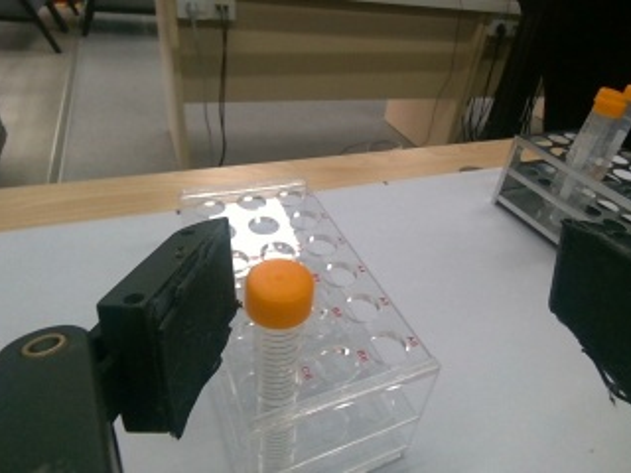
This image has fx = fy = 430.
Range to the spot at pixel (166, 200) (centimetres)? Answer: roughly 41.3 centimetres
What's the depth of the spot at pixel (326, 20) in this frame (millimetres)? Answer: roughly 1438 millimetres
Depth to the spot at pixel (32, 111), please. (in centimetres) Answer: roughly 211.9 centimetres
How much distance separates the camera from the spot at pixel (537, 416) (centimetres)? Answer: roughly 23.3 centimetres
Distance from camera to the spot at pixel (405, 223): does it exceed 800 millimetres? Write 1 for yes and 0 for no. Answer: 0
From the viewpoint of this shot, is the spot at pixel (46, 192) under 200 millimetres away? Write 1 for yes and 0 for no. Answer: 0
